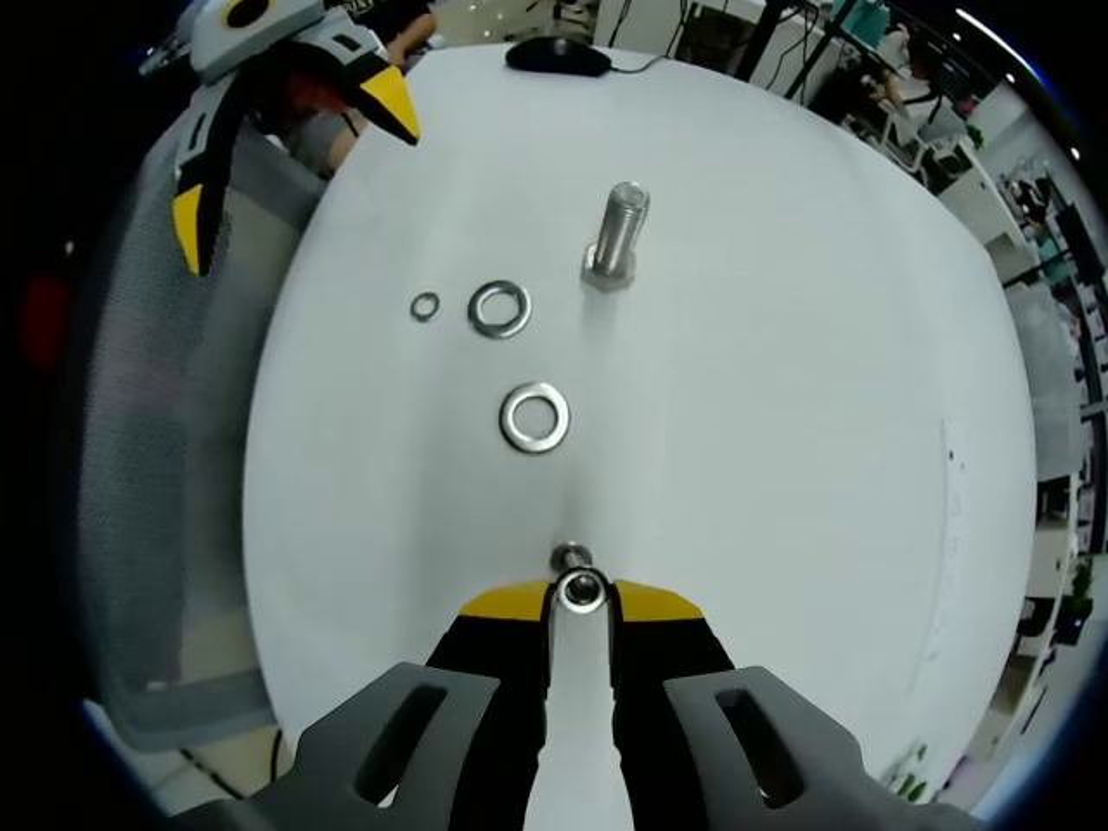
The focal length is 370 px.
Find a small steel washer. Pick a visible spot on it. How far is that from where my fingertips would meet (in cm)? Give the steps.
Where the fingertips would meet: at (578, 592), depth ≈ 12.5 cm
Small steel washer: at (541, 390), depth ≈ 18.8 cm
Ahead = object depth − fingertip depth = 18.8 − 12.5 = 6.3 cm
Right of the fingertips ≈ -1.8 cm
Down from the fingertips ≈ -7.9 cm
Total distance = √(ahead² + right² + down²) = √(6.3² + (-1.8)² + (-7.9)²) = 10.3 cm
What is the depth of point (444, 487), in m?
0.18
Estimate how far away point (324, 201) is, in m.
0.20
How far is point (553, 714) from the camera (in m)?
0.16
